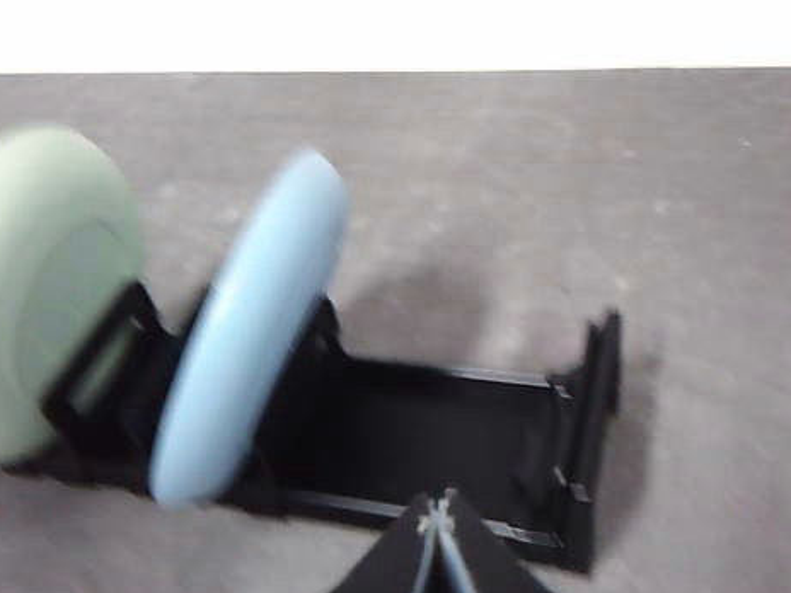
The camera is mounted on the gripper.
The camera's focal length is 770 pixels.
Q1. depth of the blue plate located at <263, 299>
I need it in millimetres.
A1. 324

